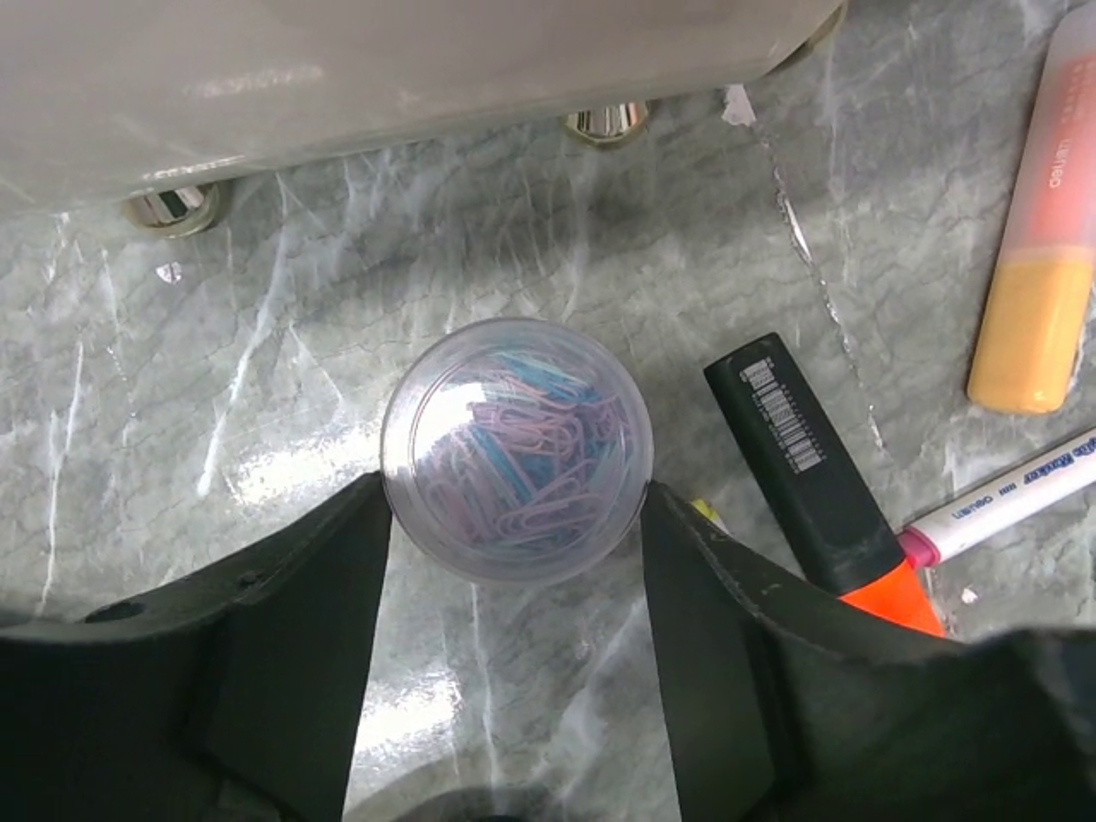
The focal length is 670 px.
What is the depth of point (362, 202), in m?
0.199
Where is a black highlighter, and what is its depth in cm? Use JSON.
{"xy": [805, 471], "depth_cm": 18.4}
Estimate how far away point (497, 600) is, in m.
0.197
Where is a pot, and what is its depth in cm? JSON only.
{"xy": [516, 449], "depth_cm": 14.4}
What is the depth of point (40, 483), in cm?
19.7
